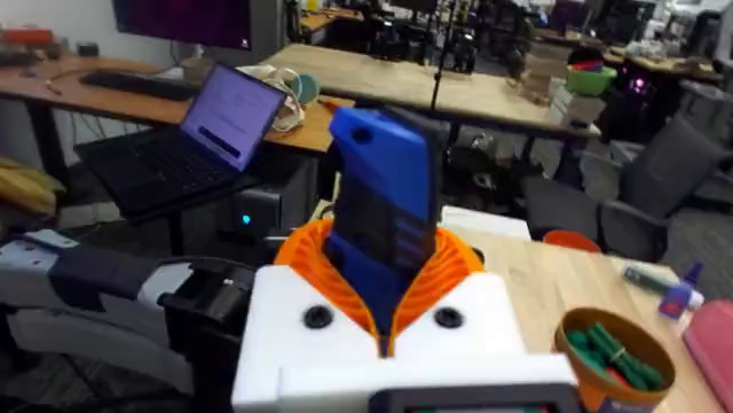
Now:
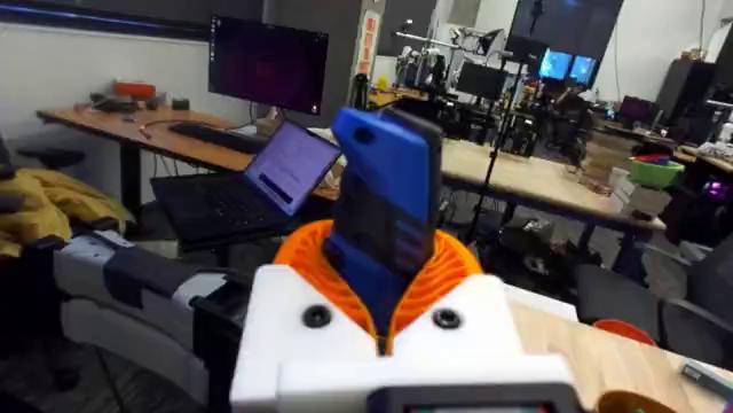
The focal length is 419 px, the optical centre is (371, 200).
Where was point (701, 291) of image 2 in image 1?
[632, 190]
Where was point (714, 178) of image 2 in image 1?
[637, 76]
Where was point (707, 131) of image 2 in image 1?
[632, 29]
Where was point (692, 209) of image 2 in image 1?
[620, 109]
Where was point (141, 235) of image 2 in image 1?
[75, 200]
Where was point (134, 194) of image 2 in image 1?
[56, 156]
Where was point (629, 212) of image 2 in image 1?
[568, 122]
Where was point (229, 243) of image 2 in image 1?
[180, 209]
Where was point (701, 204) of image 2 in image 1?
[628, 103]
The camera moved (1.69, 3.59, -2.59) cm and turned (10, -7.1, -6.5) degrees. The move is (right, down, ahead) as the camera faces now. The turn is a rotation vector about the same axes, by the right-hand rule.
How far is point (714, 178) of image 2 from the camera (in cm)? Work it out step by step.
Same point in image 1: (637, 76)
Lens distortion: small
Corrected for the turn = (637, 76) rotated by (-10, 7.1, 6.5) degrees = (716, 180)
Parallax in x = 716 - 714 = 2 px, too small to triangulate
Estimated depth ≈ 397.9 cm
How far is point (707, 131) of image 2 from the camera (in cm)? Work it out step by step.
Same point in image 1: (632, 29)
Lens distortion: small
Corrected for the turn = (632, 29) rotated by (-10, 7.1, 6.5) degrees = (709, 132)
Parallax in x = 709 - 707 = 2 px, too small to triangulate
Estimated depth ≈ 476.2 cm
